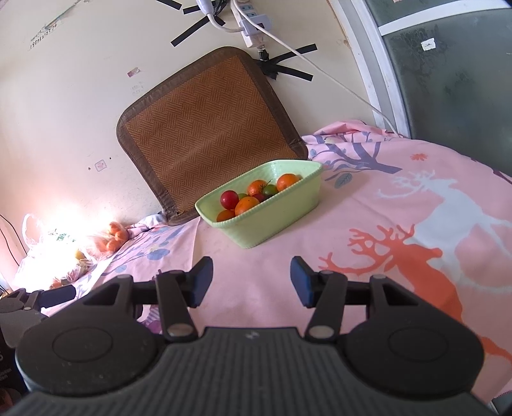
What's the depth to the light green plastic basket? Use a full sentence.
Relative to the camera, the light green plastic basket sits at a depth of 11.1in.
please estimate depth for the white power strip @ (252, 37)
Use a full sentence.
In this image, the depth of the white power strip @ (252, 37) is roughly 17.6in.
